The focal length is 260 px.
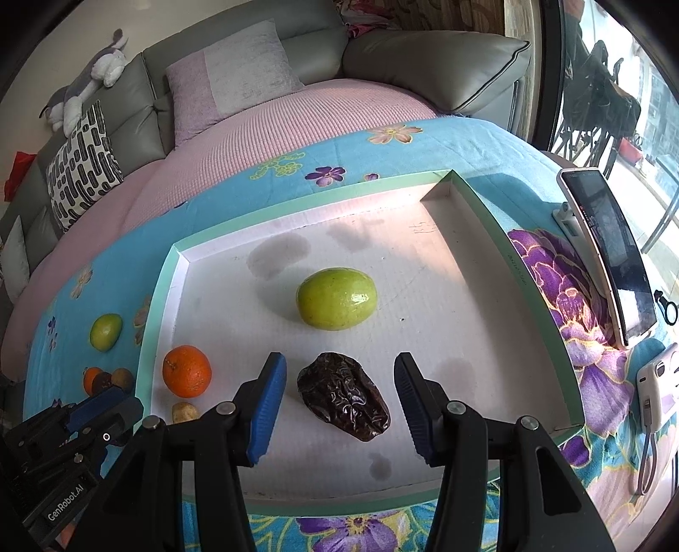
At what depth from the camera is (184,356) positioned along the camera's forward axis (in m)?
0.153

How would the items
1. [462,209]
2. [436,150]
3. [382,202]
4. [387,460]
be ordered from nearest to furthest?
[387,460] < [462,209] < [382,202] < [436,150]

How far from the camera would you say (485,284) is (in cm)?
17.0

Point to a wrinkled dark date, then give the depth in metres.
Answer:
(343, 397), 0.125 metres

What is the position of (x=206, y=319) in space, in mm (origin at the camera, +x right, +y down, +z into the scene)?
(-114, 24, 204)

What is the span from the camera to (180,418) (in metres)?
0.140

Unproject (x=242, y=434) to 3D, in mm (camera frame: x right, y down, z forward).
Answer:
(-30, 45, 69)

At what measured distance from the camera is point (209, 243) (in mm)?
237

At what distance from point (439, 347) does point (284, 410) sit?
0.352ft

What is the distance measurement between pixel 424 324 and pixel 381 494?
111 mm

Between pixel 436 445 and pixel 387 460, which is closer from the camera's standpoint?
pixel 436 445

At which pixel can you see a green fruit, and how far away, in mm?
(336,298), 150 mm

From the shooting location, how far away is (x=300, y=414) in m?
0.150

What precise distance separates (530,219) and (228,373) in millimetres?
294

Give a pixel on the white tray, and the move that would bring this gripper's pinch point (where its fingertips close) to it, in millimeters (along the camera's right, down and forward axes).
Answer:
(526, 272), offset (123, -50, 10)

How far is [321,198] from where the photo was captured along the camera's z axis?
0.222 metres

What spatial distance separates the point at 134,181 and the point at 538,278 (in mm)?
991

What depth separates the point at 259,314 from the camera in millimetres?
196

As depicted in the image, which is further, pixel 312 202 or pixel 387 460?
pixel 312 202

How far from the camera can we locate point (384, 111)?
389 mm
